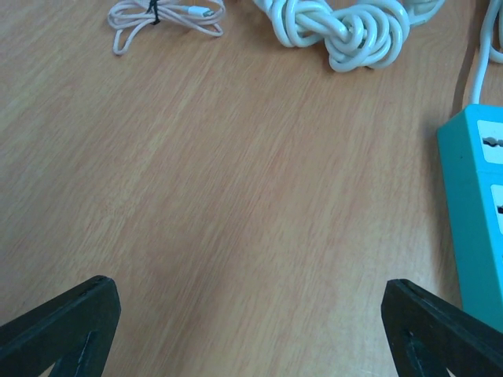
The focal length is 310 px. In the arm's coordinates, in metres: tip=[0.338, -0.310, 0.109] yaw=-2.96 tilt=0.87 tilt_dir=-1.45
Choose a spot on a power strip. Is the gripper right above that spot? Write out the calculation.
Power strip: pixel (470, 140)
Going straight down, the gripper lands at: (239, 308)
Offset right in the image ≈ 0.153 m
Offset up in the image ≈ 0.106 m
Image right, in the arm's axes = (cos(yaw), sin(yaw)) = (cos(-2.96), sin(-2.96)) = (-0.984, -0.181)
Image up, in the arm's axes = (-sin(yaw), cos(yaw)) = (0.181, -0.984)
Move = offset right × image right + offset up × image up = 0.153 × (-0.984, -0.181) + 0.106 × (0.181, -0.984) = (-0.131, -0.132) m
Goal = tip + move = (0.338, -0.310) + (-0.131, -0.132) = (0.207, -0.442) m
Length of the move = √((-0.131)² + (-0.132)²) = 0.186 m
Lined up (within 0.02 m)? 0.186 ≥ 0.02, so no
